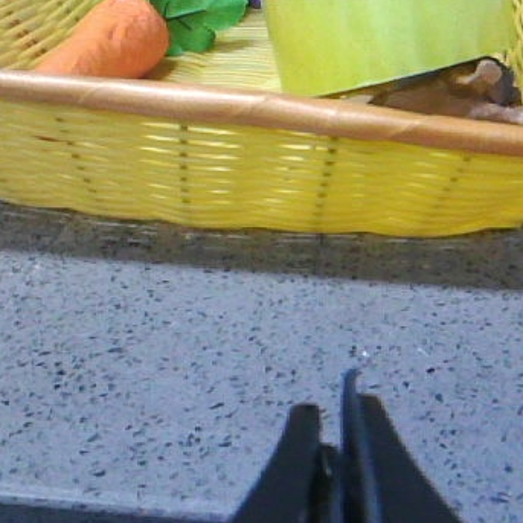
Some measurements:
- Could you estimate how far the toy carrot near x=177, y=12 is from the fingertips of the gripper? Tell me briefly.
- The toy carrot near x=177, y=12 is 35.4 centimeters away.
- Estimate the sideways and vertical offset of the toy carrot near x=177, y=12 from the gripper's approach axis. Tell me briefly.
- Move 8.6 centimeters to the left and 4.9 centimeters up.
